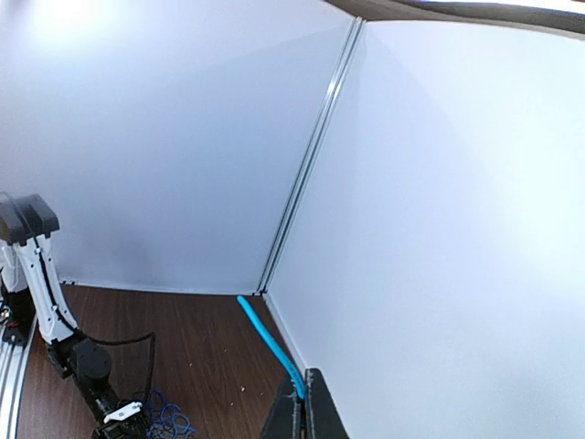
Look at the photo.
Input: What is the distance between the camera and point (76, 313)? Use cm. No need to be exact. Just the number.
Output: 65
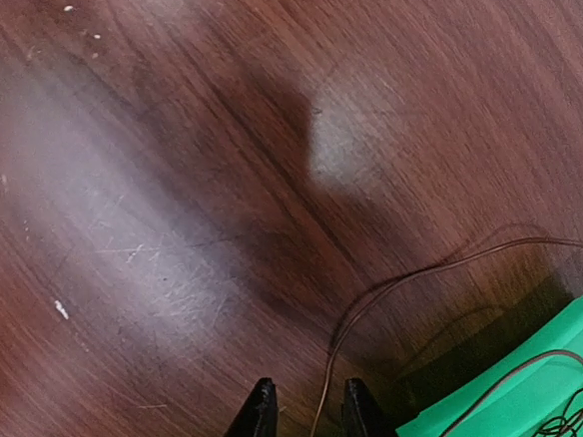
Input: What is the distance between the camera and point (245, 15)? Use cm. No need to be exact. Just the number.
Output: 10
